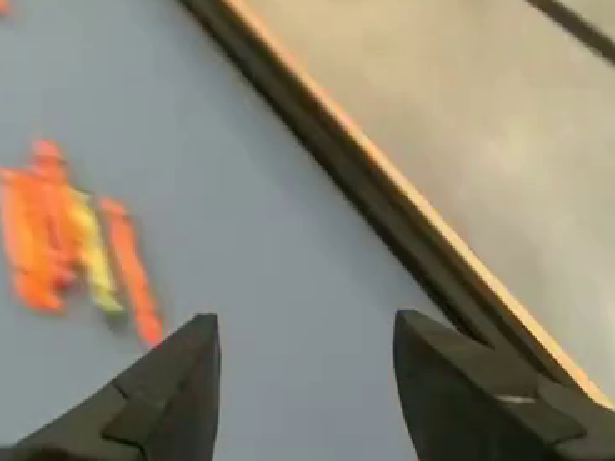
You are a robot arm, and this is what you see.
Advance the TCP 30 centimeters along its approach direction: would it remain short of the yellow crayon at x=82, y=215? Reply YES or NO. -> NO
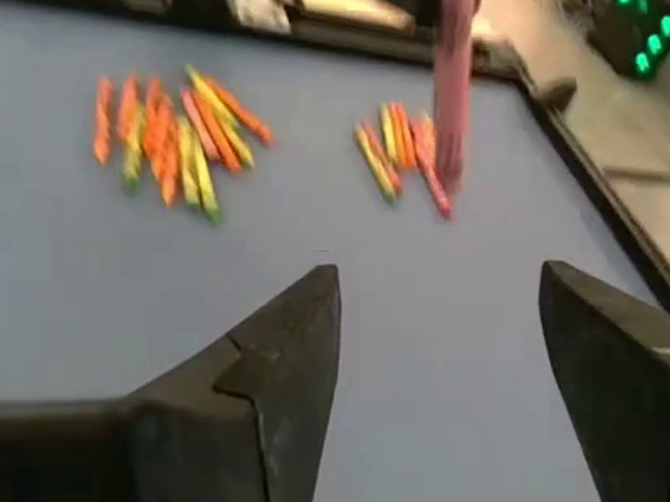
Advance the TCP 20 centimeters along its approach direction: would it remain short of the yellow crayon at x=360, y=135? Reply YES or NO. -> YES
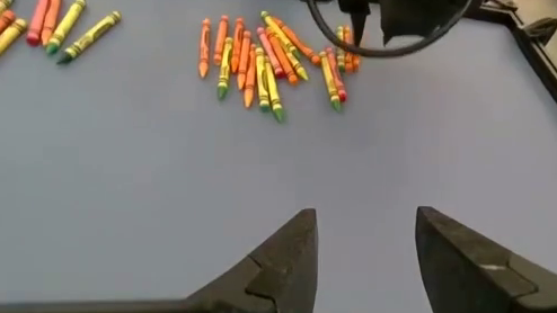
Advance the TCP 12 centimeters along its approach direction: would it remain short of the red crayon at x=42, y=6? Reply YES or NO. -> YES
